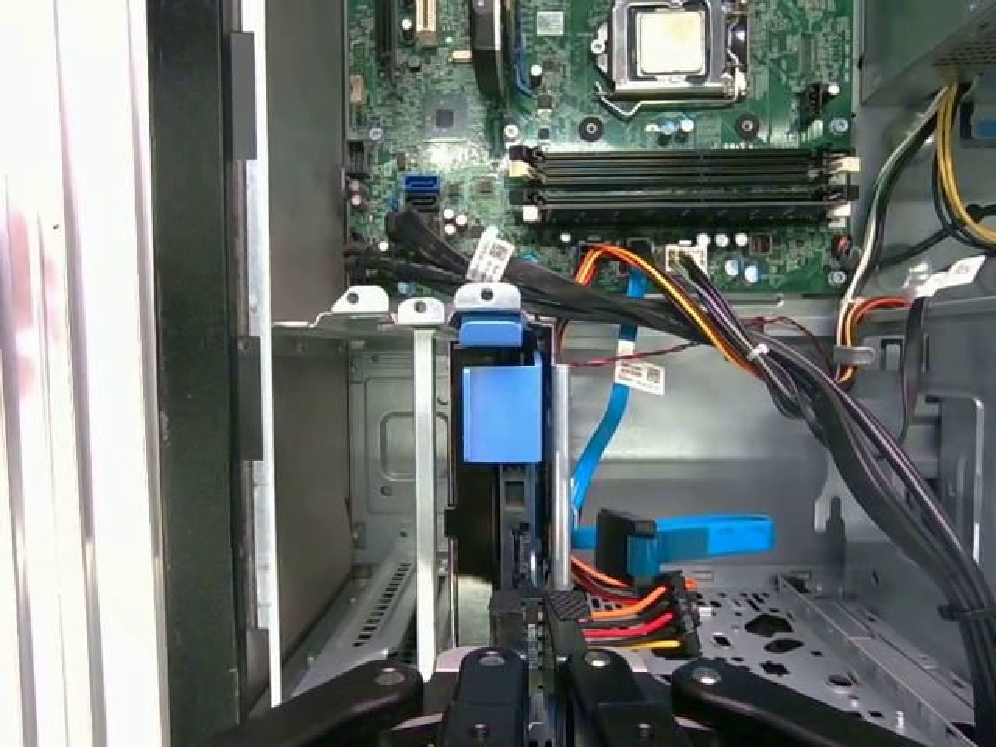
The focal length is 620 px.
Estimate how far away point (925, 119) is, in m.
0.282
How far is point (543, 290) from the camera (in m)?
0.239
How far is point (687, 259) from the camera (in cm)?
26.9
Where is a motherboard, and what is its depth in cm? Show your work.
Location: (665, 128)
Edges: (347, 147), (850, 147)
Span in the image = 850 - 347 = 503 px
Actual span ≈ 24.1 cm
Depth = focal length × actual span / span in the image = 620 × 24.1 / 503 = 29.7 cm
